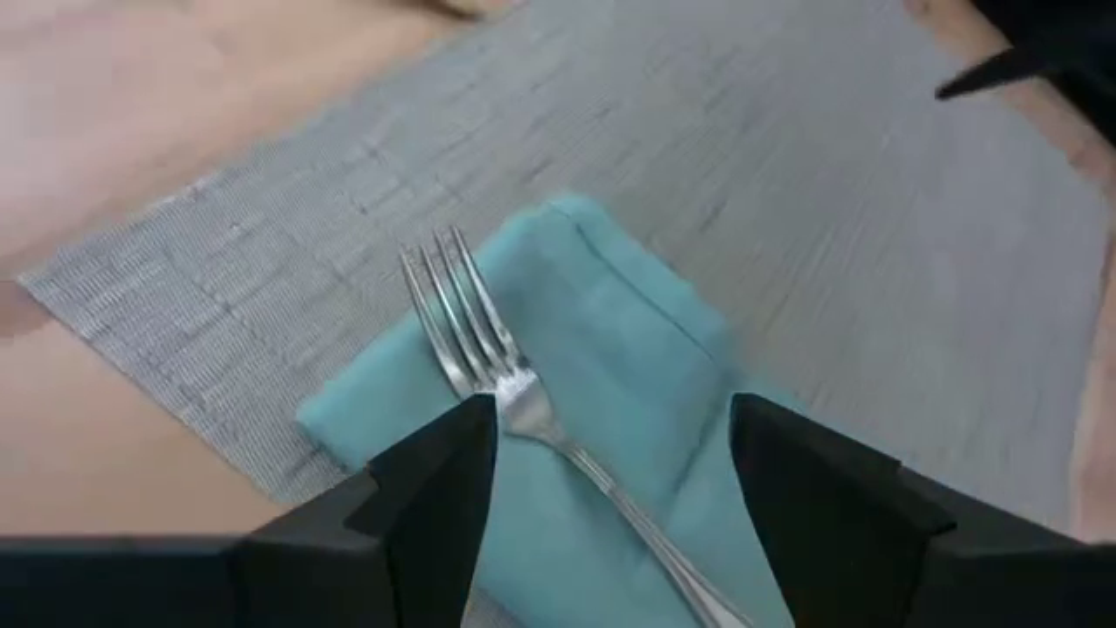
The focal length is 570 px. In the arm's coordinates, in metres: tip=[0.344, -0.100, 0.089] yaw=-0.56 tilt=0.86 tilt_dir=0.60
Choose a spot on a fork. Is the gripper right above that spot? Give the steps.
Fork: pixel (494, 372)
Going straight down, the gripper lands at: (482, 480)
Gap right in the image: about 0.000 m
Gap up in the image: about 0.034 m
Image right, in the arm's axes = (cos(yaw), sin(yaw)) = (cos(-0.56), sin(-0.56)) = (0.847, -0.531)
Image up, in the arm's axes = (-sin(yaw), cos(yaw)) = (0.531, 0.847)
Move = gap right * image right + gap up * image up = 0.000 * (0.847, -0.531) + 0.034 * (0.531, 0.847) = (0.018, 0.029) m
New position = tip + move = (0.344, -0.100) + (0.018, 0.029) = (0.362, -0.071) m
Distance to move = sqrt(0.018^2 + 0.029^2) = 0.034 m
Lined up (within 0.02 m)? 0.034 >= 0.02, so no
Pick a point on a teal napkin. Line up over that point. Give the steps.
Teal napkin: pixel (625, 342)
Going straight down, the gripper lands at: (482, 480)
Gap right in the image: about 0.049 m
Gap up in the image: about 0.052 m
Image right, in the arm's axes = (cos(yaw), sin(yaw)) = (cos(-0.56), sin(-0.56)) = (0.847, -0.531)
Image up, in the arm's axes = (-sin(yaw), cos(yaw)) = (0.531, 0.847)
Move = gap right * image right + gap up * image up = 0.049 * (0.847, -0.531) + 0.052 * (0.531, 0.847) = (0.069, 0.018) m
New position = tip + move = (0.344, -0.100) + (0.069, 0.018) = (0.413, -0.082) m
Distance to move = sqrt(0.069^2 + 0.018^2) = 0.071 m
Lined up to begin with (within 0.02 m)? 0.071 >= 0.02, so no
